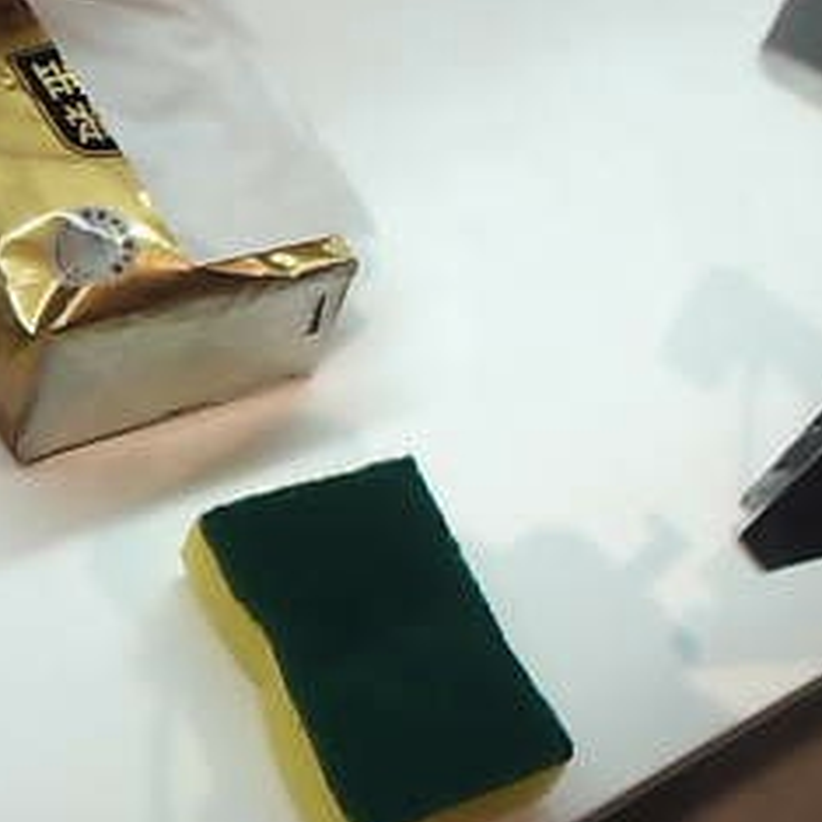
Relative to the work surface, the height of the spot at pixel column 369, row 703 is 2.8 centimetres.
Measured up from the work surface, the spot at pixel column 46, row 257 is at 5.8 centimetres.
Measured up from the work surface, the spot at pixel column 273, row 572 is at 2.9 centimetres.
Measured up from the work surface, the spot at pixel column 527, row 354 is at 0.0 centimetres.
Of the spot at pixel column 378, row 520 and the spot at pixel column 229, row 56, the spot at pixel column 378, row 520 is lower.
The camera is 39.6 centimetres above the work surface.
